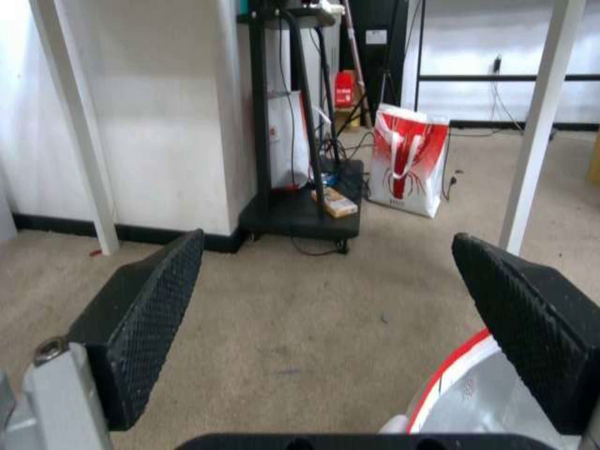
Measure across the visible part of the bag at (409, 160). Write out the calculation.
Real size: about 27.4 cm
Edge pixels: (372, 156), (443, 164)
Size in the image = sqrt((443 - 372)^2 + (164 - 156)^2) = 71 px
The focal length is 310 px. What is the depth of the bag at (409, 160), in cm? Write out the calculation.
Depth = focal length * real size / size in the image = 310 * 27.4 / 71 = 119.6 cm
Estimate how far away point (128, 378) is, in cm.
7.1
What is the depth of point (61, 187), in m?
1.097
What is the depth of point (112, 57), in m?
0.897
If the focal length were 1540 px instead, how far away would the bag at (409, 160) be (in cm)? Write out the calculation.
Depth = focal length * real size / size in the image = 1540 * 27.4 / 71 = 594.3 cm
